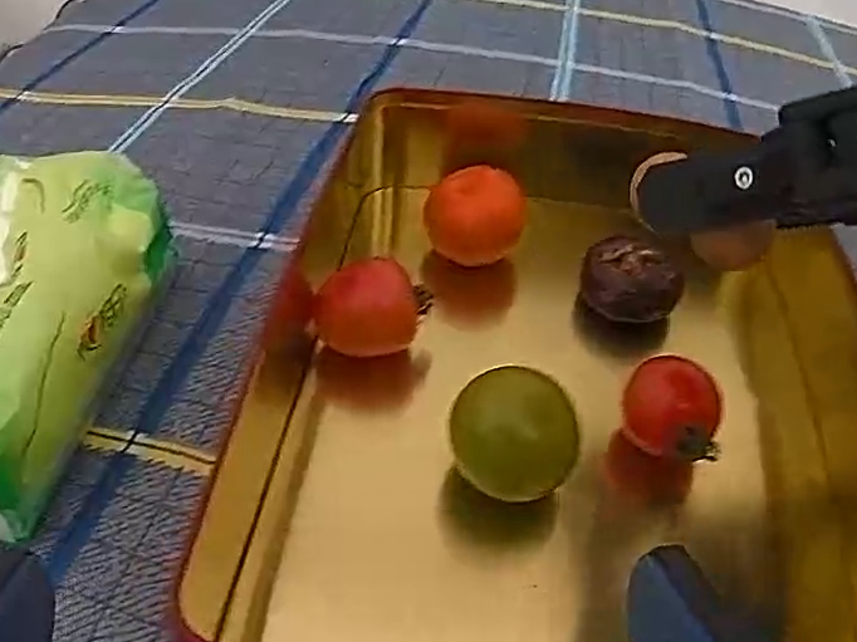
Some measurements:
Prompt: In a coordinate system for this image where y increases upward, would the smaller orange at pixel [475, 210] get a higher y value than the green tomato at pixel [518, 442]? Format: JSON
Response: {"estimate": "yes"}

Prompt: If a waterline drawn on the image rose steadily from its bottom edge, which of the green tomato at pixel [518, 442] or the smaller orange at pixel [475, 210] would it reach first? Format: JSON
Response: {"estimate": "the green tomato"}

